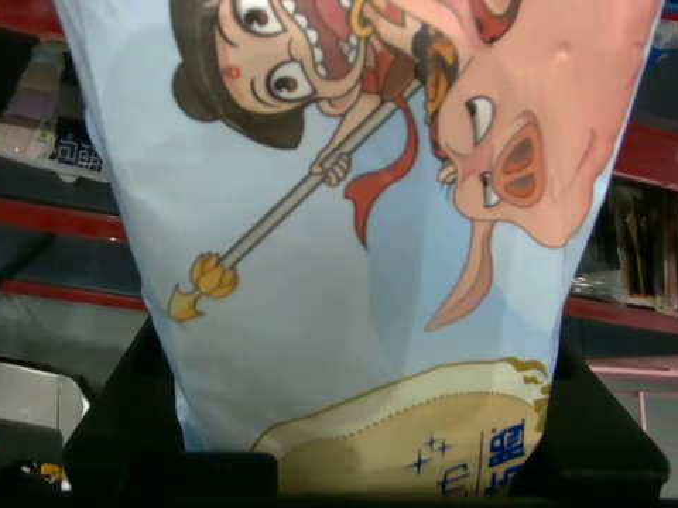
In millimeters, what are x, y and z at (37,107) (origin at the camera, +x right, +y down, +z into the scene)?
(-398, -194, 573)

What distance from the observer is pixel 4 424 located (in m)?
0.77

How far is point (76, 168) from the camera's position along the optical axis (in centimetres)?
56.2

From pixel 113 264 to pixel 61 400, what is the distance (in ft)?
0.95

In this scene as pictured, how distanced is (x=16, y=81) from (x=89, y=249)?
0.42 meters

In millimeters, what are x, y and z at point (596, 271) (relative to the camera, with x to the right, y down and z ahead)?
(410, 28, 777)

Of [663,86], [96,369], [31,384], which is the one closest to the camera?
[663,86]

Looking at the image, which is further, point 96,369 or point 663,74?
point 96,369

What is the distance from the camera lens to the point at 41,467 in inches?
30.37

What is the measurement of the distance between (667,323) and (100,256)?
110.4 centimetres

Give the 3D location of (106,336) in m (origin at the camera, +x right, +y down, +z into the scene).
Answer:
(-0.514, 0.183, 0.977)

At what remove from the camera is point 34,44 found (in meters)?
0.61

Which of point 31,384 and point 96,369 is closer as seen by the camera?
point 31,384

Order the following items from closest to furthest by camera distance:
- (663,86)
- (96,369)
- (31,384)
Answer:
(663,86)
(31,384)
(96,369)

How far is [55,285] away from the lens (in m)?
0.91

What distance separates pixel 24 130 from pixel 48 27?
15.83 inches

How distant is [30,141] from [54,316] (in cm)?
53.3

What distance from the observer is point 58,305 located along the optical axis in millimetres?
959

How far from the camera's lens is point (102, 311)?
3.218 ft

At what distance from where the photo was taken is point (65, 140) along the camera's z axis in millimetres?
550

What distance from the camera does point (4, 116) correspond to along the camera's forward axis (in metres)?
0.56

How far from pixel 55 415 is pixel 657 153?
3.071 ft
